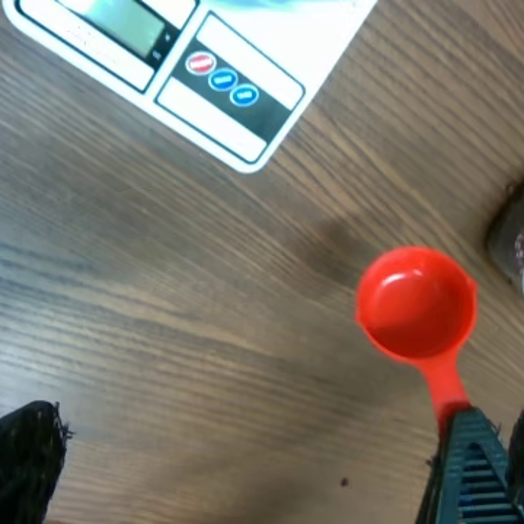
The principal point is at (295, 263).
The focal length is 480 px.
**Question:** position of the red cup wrt camera, x right, y up, z backward, units mm?
**Answer:** (70, -15, -271)

**Question:** Estimate the position of the TARE button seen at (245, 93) with respect to the gripper's fingertips: three numbers x, y, z in mm, camera axes x right, y up, z backward.
**Answer:** (-26, 128, -169)

